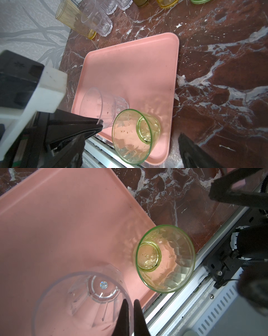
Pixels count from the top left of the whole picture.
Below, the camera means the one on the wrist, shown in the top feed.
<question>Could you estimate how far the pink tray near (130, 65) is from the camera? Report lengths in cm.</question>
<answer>28</answer>
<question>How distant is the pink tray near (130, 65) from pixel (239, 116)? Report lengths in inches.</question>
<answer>9</answer>
